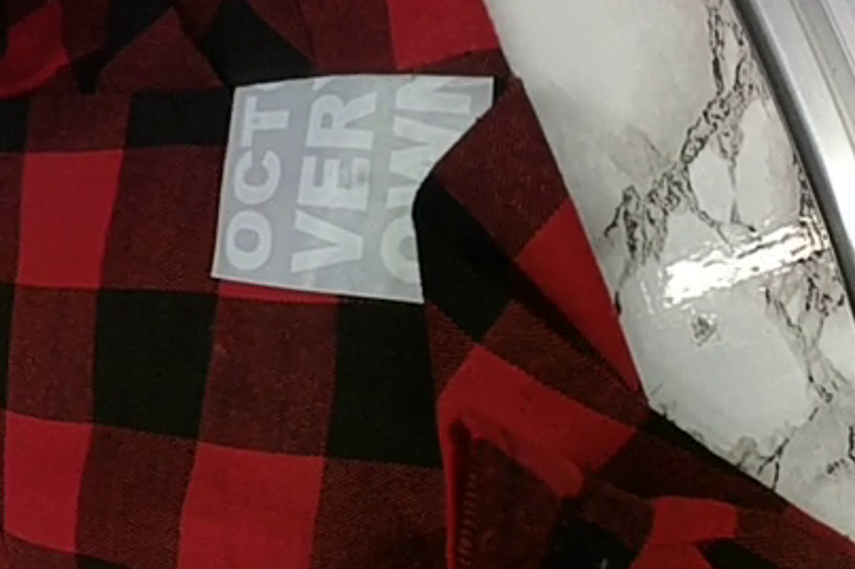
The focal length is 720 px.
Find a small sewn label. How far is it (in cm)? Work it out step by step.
Location: (332, 156)
Opposite edges: (340, 294), (363, 77)
Size in pixels = √((363 - 340)² + (294 - 77)²) = 218 px
True size ≈ 5.0 cm
Distance = focal length · true size / size in pixels = 720 · 5.0 / 218 = 16.5 cm
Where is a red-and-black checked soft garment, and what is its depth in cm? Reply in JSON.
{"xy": [172, 474], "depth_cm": 16.2}
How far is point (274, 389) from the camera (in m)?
0.16
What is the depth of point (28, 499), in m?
0.17
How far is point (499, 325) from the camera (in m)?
0.13
